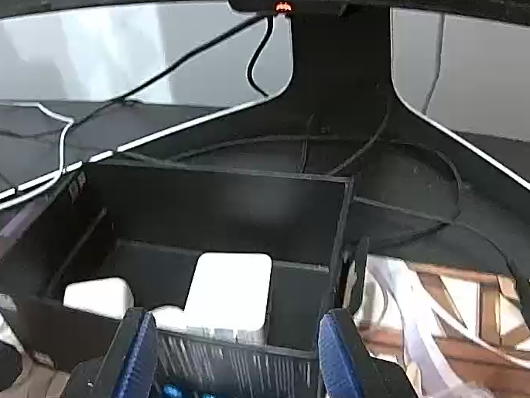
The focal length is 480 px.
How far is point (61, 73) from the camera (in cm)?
77.5
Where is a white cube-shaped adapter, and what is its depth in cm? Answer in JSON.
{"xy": [229, 292], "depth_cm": 26.6}
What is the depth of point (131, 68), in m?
0.720
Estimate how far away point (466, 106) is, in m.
0.532
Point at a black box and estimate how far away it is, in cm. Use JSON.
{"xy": [138, 222], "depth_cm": 32.7}
